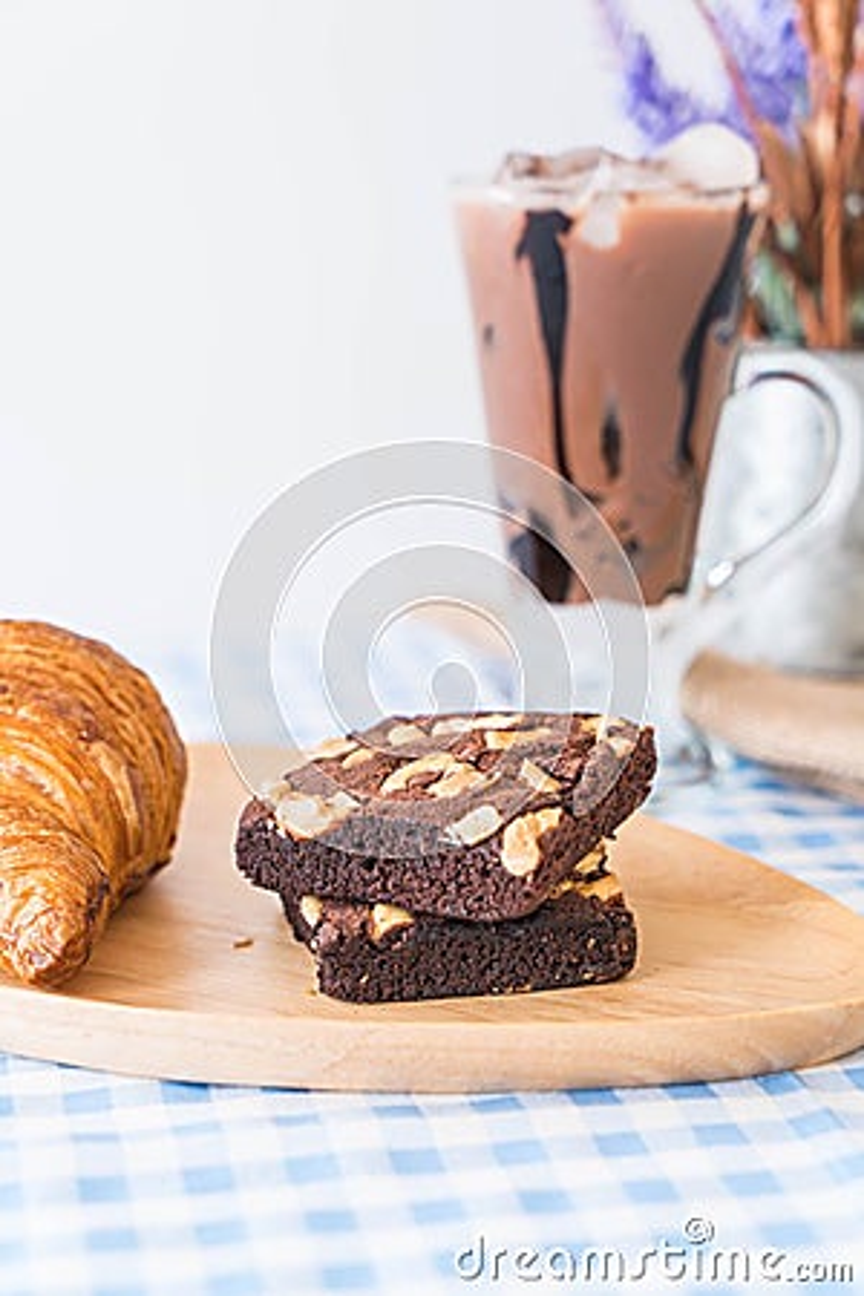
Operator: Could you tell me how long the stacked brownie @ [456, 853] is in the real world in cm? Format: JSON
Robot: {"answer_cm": 8}
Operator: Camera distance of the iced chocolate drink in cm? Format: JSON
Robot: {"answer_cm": 85}
